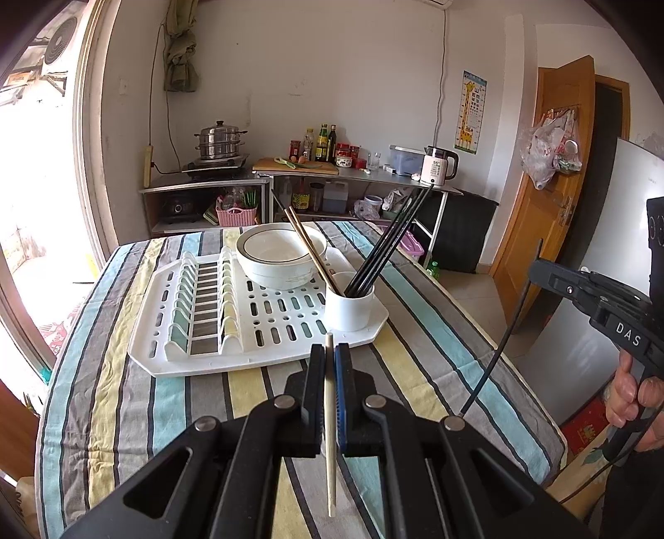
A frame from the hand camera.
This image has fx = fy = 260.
Operator: What depth would a depth sensor at the camera report for the point at (259, 317)? Reply in plain English.
Robot: Around 37.4 cm.
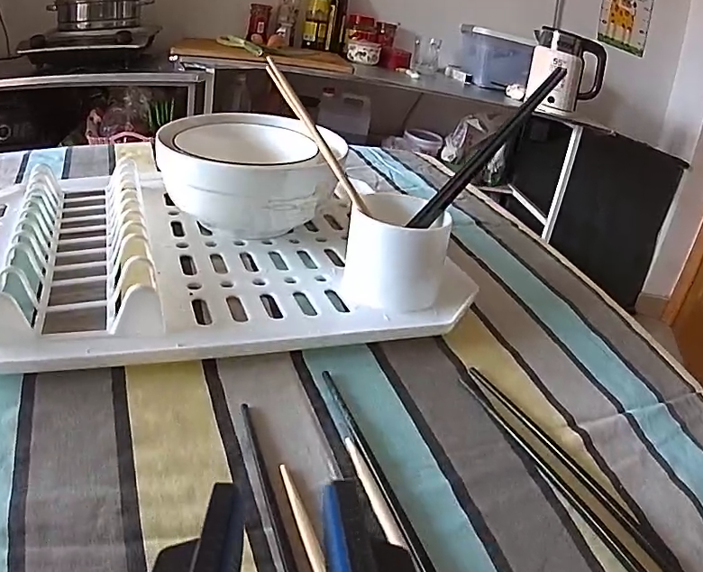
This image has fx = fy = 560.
Operator: What depth would a depth sensor at the camera report for the point at (236, 156)? Reply in plain English.
Robot: Around 46.2 cm.
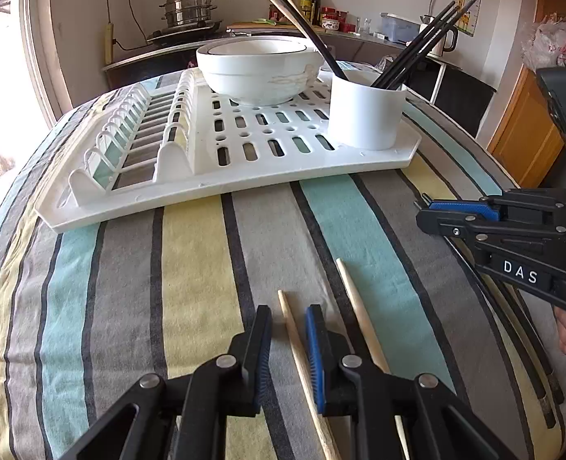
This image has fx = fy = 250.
Operator: What depth would a depth sensor at the camera report for the point at (330, 151)? Reply in plain English.
Robot: Around 20.5 cm.
